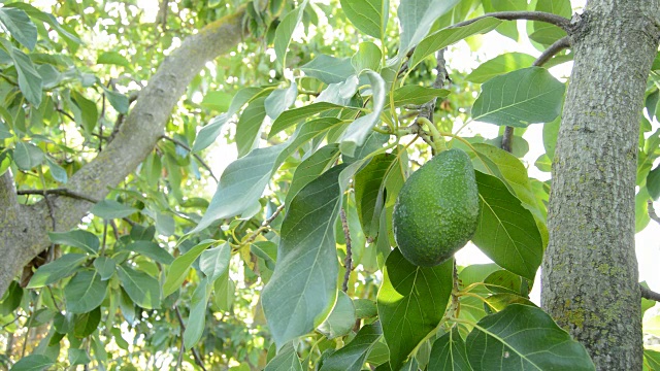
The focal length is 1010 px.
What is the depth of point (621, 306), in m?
0.900
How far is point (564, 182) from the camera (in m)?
0.971
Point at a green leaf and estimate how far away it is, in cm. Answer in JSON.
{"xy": [304, 262], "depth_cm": 80.9}
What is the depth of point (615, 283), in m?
0.908
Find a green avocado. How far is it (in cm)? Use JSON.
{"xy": [437, 209], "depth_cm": 83.9}
